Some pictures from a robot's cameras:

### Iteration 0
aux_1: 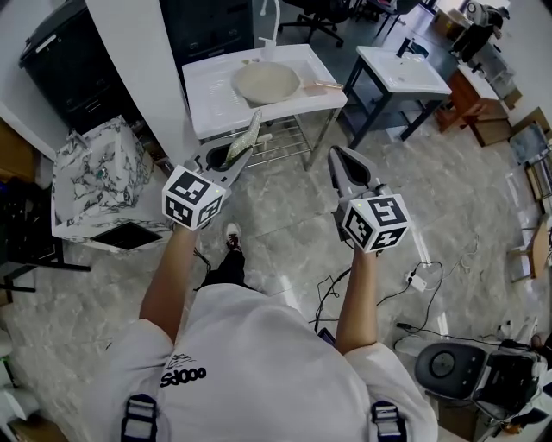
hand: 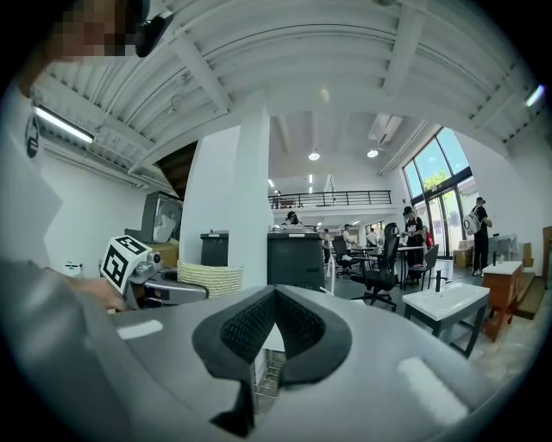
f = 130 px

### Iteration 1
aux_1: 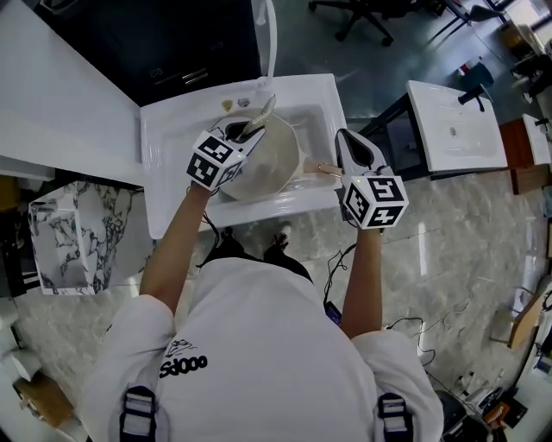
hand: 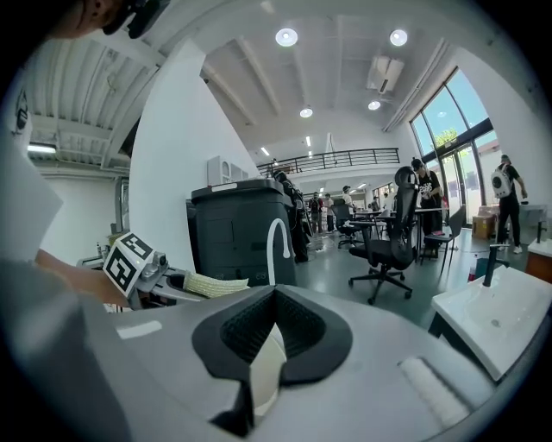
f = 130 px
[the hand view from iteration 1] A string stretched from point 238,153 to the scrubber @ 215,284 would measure three hundred five centimetres.
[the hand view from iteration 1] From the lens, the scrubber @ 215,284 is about twenty centimetres away.
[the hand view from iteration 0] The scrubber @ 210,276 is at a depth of twenty centimetres.
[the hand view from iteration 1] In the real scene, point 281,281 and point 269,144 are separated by six hundred thirty-seven centimetres, point to point.
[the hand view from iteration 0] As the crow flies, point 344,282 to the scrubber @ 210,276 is three hundred twenty-two centimetres.
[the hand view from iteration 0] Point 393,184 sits four hundred ninety-six centimetres from the camera.
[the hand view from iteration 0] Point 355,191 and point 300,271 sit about six hundred twenty-six centimetres from each other.
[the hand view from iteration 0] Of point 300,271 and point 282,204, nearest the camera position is point 300,271.
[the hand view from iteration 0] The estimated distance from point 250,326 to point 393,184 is seven hundred seventy-six centimetres.
